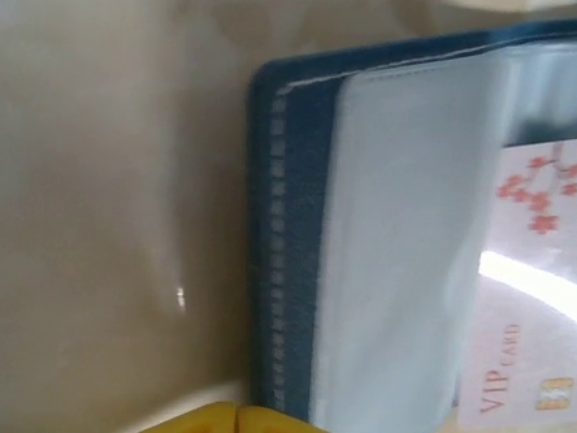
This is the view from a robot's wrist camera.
The estimated depth of the spot at pixel (60, 190) from the camera is 3 inches.
Between the spot at pixel (116, 217) and the spot at pixel (274, 393), the distance is 2 inches.
Comparing the spot at pixel (235, 249) with the spot at pixel (3, 44), the nearer to the camera is the spot at pixel (3, 44).
